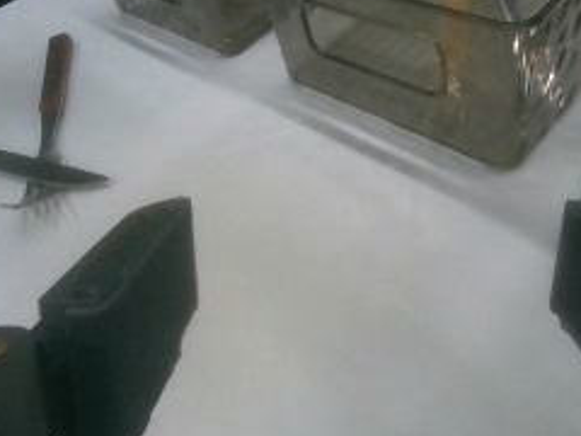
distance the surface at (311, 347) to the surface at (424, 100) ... 0.122 m
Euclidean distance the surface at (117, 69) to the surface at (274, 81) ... 0.125 m
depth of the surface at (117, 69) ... 0.374 m
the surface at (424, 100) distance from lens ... 0.238 m
